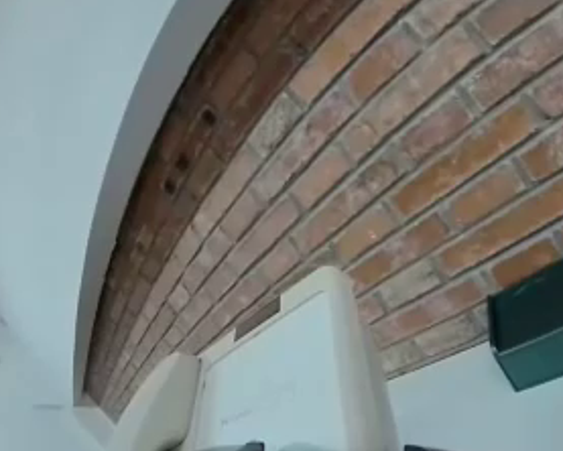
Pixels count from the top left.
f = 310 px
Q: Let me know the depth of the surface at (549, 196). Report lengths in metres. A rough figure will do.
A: 0.33 metres
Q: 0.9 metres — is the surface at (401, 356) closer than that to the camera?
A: yes
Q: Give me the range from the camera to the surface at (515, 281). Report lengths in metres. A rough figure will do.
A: 0.38 metres
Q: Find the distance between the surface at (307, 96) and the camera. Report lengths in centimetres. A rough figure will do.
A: 48 centimetres
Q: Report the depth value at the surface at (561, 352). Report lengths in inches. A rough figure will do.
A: 10 inches
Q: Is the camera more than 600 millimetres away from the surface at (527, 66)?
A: no
